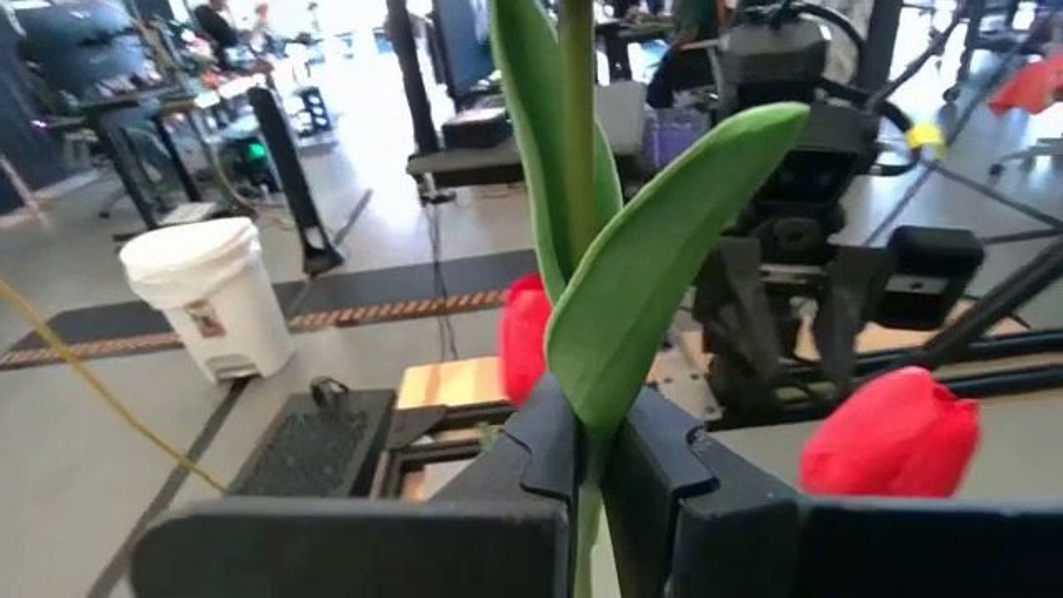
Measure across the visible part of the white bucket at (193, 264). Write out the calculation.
True size ~ 63.7 cm
Opposite edges: (182, 226), (231, 378)
Apparent size = sqrt((231 - 182)**2 + (378 - 226)**2) = 160 px
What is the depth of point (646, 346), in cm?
8.2
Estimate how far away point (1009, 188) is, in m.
2.800
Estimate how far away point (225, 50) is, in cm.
400.9
